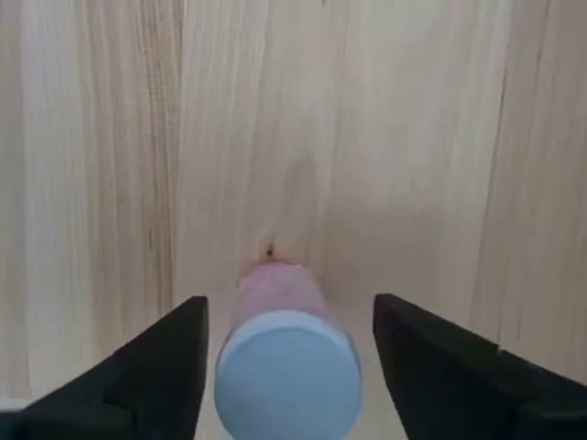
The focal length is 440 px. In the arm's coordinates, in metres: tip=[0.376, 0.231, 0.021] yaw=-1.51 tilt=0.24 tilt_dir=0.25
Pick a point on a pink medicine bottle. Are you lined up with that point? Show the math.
Pink medicine bottle: at (284, 370)
Spot straight below the gripper: (296, 318)
Offset right in the image ≈ -0.004 m
Offset up in the image ≈ 0.000 m
Image right, in the arm's axes = (cos(yaw), sin(yaw)) = (cos(-1.51), sin(-1.51)) = (0.061, -0.998)
Image up, in the arm's axes = (-sin(yaw), cos(yaw)) = (0.998, 0.061)
Move = offset right · image right + offset up · image up = -0.004 · (0.061, -0.998) + 0.000 · (0.998, 0.061) = (0.000, 0.004) m
Goal = tip + move = (0.376, 0.231) + (0.000, 0.004) = (0.376, 0.235) m
Distance to move = √(0.000² + 0.004²) = 0.004 m
Lined up (within 0.02 m)? 0.004 < 0.02, so yes
